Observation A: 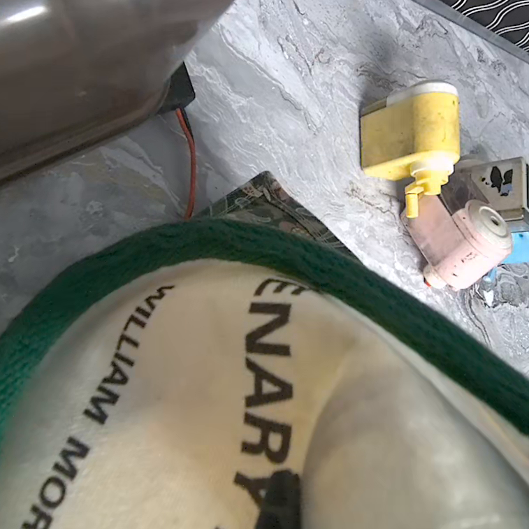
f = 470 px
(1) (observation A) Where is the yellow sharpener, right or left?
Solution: right
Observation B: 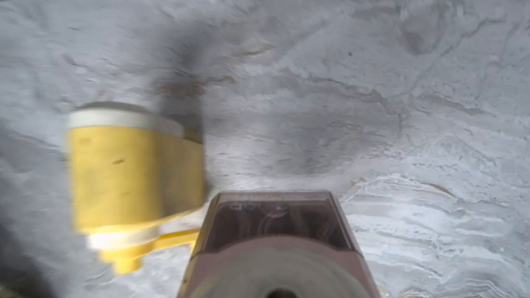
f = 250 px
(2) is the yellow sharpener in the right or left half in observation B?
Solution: left
